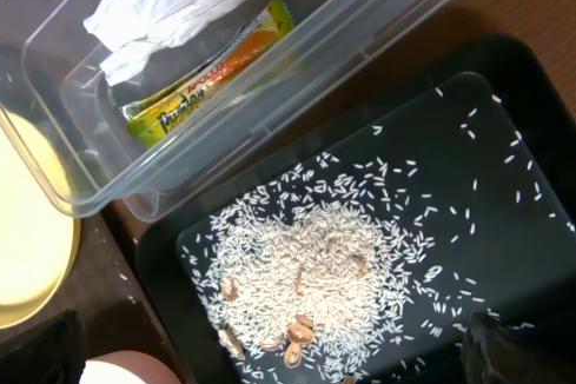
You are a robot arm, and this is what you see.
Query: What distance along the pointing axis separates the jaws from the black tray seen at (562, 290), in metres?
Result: 0.122 m forward.
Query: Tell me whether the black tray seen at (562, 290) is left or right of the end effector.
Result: Right, as far as I can tell.
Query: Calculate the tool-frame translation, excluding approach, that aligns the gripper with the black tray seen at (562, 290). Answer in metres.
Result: Move 0.181 m right and 0.075 m down.
